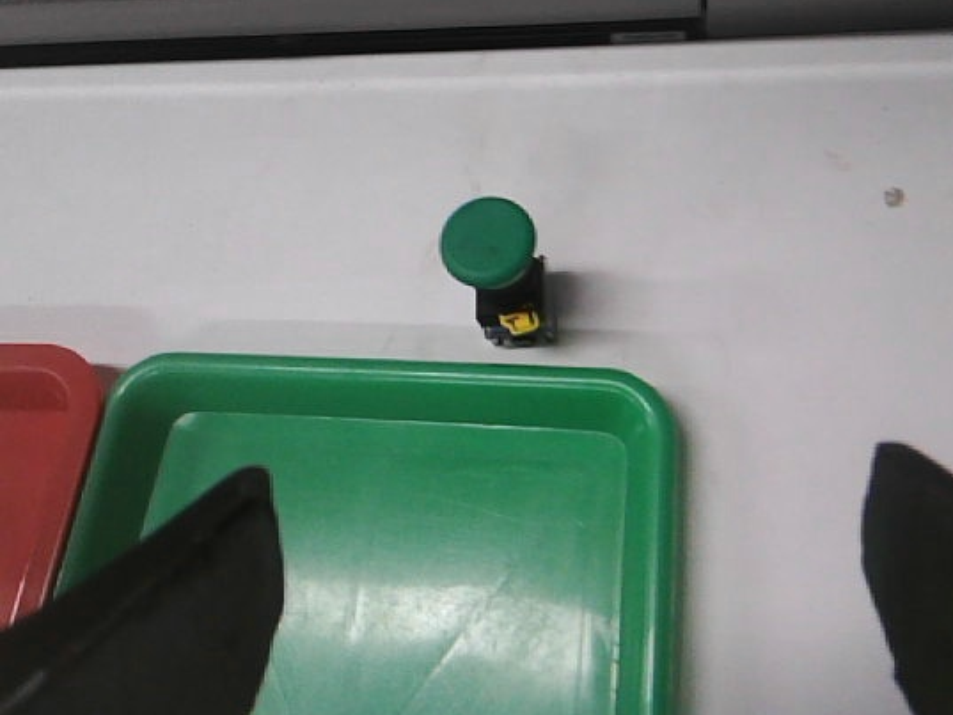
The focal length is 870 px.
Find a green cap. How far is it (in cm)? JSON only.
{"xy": [490, 233], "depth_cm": 33.7}
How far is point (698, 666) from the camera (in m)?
0.333
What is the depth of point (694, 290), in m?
0.399
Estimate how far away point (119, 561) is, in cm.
9.0
